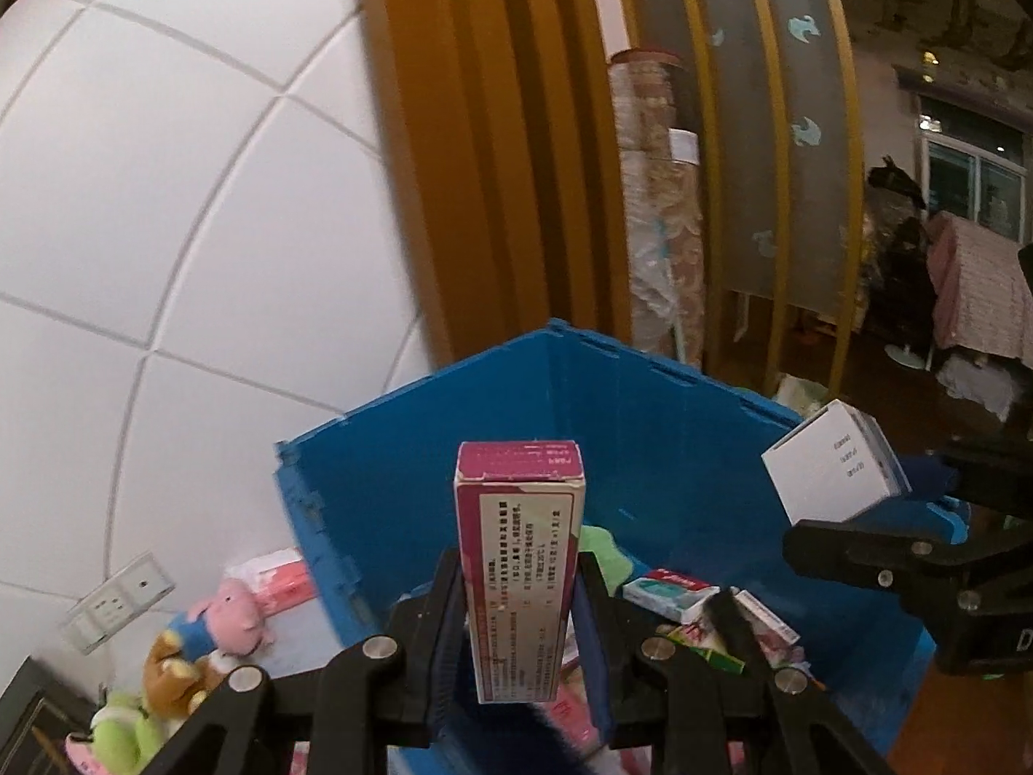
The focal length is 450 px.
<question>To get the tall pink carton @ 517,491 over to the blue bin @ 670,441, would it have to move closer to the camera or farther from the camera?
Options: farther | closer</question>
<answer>farther</answer>
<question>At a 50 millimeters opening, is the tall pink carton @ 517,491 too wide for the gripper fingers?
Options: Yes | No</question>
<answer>No</answer>
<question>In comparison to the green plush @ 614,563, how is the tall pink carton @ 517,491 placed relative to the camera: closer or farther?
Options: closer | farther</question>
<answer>closer</answer>
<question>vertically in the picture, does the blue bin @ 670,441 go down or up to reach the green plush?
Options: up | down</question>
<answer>down</answer>
